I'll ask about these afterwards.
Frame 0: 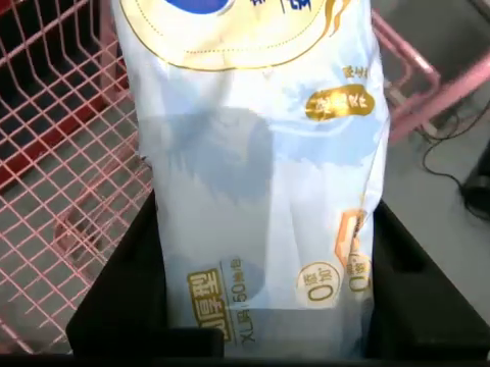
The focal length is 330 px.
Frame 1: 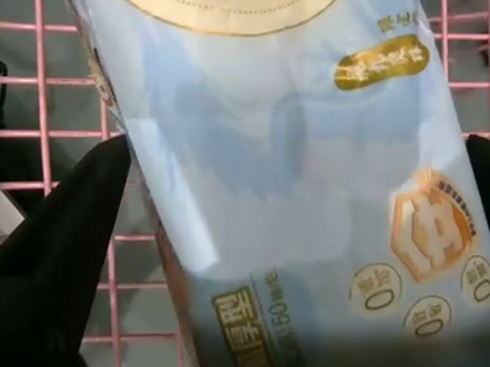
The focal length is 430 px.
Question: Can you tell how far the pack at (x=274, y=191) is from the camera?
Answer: 0.3 ft

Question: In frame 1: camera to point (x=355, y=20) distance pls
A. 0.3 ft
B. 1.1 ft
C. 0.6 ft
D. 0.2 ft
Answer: A.

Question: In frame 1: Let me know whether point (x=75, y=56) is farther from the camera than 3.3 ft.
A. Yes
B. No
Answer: B.

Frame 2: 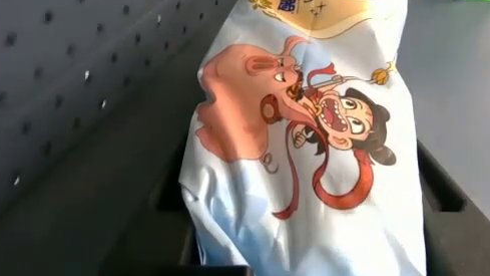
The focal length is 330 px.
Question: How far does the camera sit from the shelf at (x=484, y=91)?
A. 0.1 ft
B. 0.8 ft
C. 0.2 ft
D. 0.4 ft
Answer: B.

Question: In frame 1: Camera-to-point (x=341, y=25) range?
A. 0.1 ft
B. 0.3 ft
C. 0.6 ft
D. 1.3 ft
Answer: B.

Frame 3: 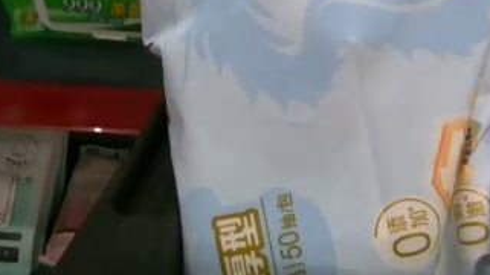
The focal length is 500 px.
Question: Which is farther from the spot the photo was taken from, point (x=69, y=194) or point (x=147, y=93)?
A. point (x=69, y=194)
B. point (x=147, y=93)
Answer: A.

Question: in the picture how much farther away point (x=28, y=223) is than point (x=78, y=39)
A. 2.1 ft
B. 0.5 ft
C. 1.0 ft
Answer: C.

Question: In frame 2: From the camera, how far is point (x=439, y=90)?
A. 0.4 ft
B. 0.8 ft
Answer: B.

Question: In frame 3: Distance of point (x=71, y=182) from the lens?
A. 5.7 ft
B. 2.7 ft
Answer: B.

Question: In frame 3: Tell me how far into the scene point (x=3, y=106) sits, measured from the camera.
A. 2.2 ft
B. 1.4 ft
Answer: B.

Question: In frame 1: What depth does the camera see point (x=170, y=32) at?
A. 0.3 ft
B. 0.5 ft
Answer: A.

